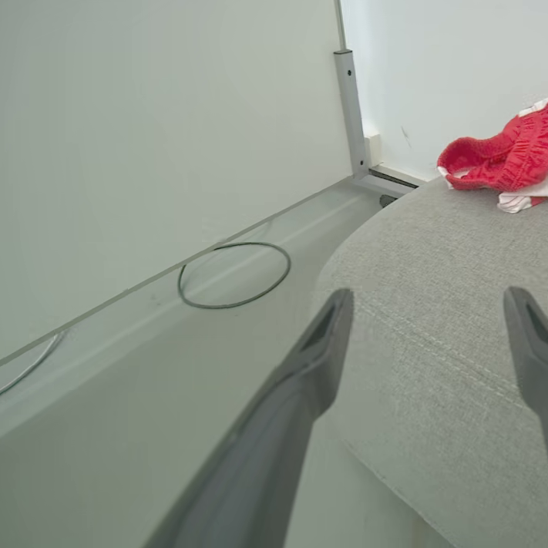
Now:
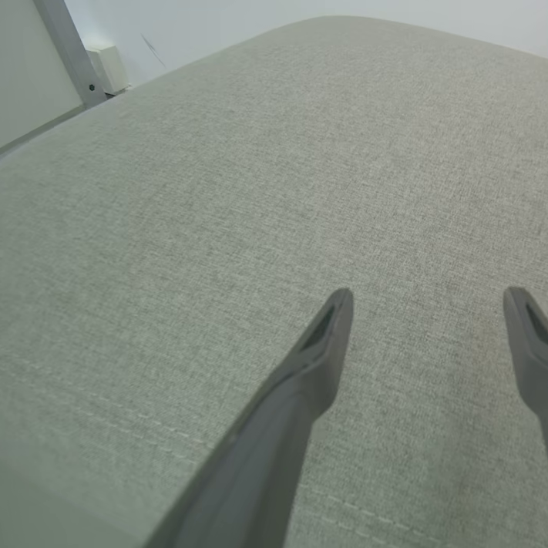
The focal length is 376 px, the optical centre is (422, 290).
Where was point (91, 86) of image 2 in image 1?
[361, 162]
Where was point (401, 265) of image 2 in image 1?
out of view
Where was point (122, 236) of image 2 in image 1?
[493, 270]
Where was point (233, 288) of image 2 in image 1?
out of view
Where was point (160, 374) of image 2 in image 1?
hidden
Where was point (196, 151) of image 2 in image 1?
[528, 220]
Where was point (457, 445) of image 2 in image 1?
out of view
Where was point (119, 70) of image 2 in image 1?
[378, 151]
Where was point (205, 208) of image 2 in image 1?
[546, 258]
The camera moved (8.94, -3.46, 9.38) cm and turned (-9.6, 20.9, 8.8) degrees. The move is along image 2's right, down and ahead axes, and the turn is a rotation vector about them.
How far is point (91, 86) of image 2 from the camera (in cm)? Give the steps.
In image 1: (361, 162)
Lens distortion: too large to triangulate
Depth ≈ 67.7 cm
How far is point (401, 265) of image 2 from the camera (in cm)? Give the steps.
In image 1: out of view, so can't triangulate
Depth ≈ 17.5 cm
